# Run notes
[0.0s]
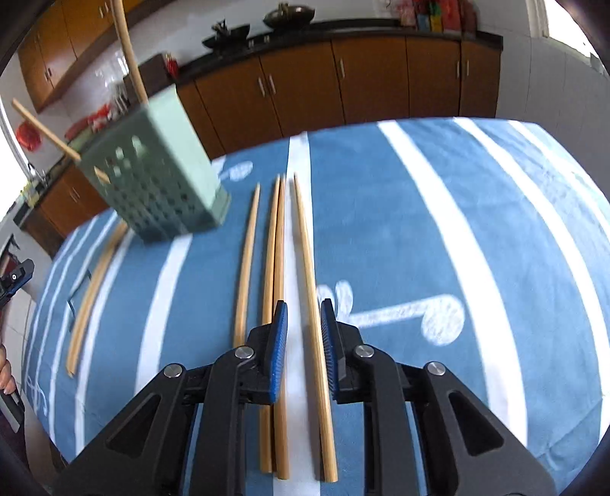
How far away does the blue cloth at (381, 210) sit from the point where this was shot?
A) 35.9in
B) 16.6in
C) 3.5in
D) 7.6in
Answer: D
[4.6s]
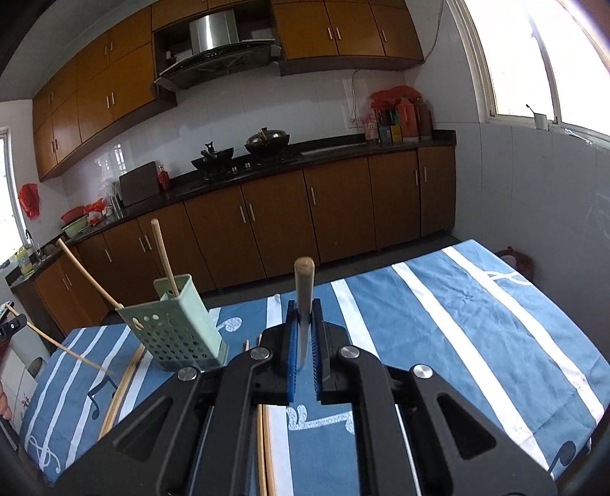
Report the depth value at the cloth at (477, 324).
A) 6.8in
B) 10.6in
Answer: B
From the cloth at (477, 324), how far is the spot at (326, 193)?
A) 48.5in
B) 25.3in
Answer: A
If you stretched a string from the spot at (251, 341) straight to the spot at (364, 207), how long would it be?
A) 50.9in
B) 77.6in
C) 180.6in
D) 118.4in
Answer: A
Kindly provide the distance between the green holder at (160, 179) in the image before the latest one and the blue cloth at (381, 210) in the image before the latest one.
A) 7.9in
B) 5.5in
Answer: A
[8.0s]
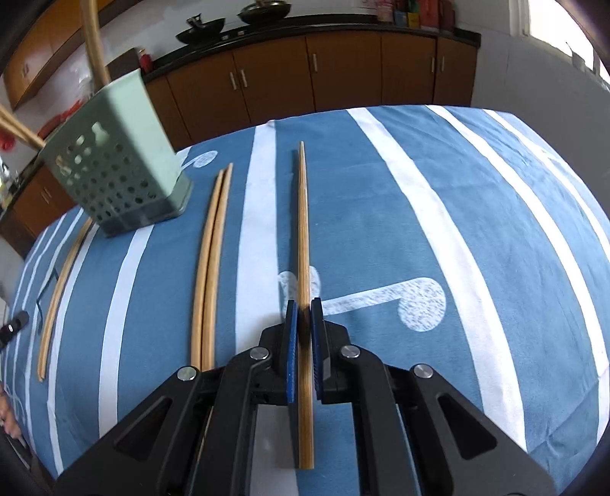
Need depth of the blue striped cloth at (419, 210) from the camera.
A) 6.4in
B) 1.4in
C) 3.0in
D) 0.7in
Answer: A
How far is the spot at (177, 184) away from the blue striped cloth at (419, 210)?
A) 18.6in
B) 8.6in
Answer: B
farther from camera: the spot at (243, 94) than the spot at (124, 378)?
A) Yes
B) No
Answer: A
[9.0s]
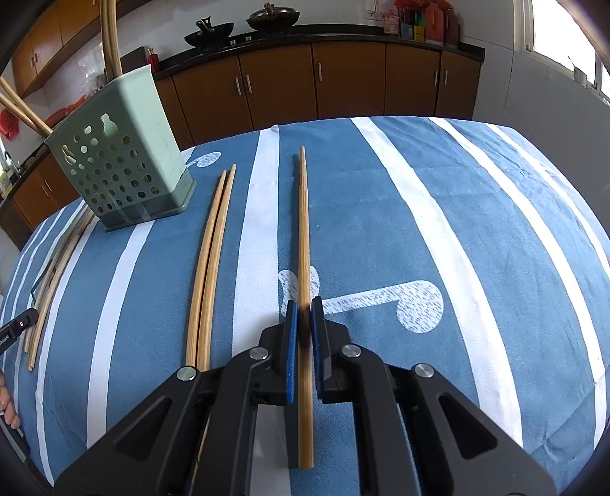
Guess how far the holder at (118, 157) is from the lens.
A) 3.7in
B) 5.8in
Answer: B
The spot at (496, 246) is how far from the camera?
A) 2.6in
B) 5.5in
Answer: B
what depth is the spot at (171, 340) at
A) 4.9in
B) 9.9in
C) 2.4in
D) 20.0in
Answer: A
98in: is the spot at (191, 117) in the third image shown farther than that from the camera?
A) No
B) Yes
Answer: A
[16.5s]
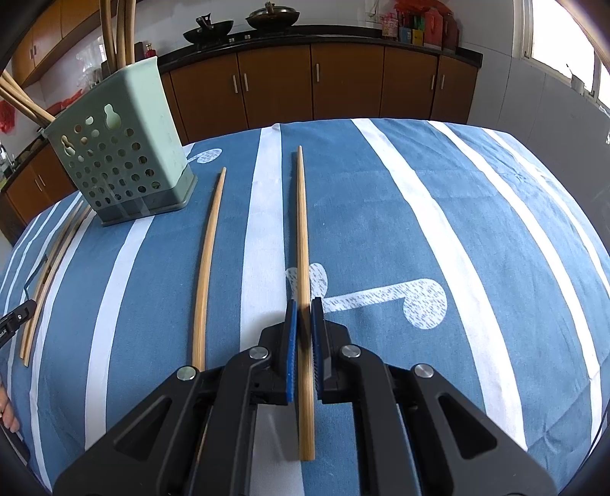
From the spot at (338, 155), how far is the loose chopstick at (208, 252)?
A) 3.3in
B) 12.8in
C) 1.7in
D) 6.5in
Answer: D
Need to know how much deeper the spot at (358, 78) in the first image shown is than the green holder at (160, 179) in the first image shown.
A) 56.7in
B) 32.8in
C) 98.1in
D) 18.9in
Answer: B
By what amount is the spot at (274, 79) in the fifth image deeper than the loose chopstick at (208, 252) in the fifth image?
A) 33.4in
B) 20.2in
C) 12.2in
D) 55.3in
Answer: A
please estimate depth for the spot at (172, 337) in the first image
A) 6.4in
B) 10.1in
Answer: A
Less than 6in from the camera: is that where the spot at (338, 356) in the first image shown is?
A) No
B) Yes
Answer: B
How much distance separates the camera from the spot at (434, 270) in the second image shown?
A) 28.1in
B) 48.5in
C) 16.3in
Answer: C
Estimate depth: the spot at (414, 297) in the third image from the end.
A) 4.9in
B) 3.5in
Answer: A
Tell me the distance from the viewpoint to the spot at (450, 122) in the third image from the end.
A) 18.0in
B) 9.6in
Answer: B
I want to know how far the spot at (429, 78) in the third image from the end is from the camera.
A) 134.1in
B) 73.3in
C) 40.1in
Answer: C
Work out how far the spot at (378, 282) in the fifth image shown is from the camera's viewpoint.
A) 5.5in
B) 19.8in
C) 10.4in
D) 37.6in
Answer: A
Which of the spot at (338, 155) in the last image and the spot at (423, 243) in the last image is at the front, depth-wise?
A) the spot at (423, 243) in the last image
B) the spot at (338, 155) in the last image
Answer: A
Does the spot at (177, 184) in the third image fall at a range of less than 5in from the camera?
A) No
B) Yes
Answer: A
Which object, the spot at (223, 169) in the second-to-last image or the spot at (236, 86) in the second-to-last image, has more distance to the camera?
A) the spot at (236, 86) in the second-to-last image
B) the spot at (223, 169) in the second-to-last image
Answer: A
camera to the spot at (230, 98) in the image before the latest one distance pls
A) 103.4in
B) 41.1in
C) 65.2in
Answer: B
